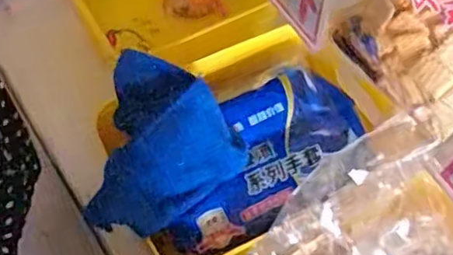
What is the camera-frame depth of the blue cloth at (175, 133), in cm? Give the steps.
Edges: (177, 66), (142, 238)
Physical size parallel to the image plane ≈ 17.1 cm
Size in the image = √((177 - 142)² + (238 - 66)²) = 176 px
Focal length ≈ 610 px
Distance = focal length · physical size / size in the image = 610 · 17.1 / 176 = 59.3 cm
